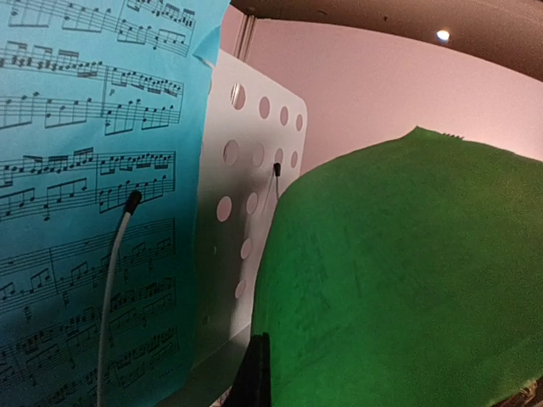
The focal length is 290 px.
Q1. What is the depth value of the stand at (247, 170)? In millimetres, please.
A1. 238 millimetres

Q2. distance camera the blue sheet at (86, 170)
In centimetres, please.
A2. 10.8 centimetres

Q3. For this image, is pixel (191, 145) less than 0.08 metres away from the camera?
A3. no

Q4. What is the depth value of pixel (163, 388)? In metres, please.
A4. 0.173 metres

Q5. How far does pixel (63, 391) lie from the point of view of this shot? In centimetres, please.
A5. 10.3 centimetres

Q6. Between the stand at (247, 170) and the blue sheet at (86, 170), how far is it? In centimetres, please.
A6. 14.4 centimetres

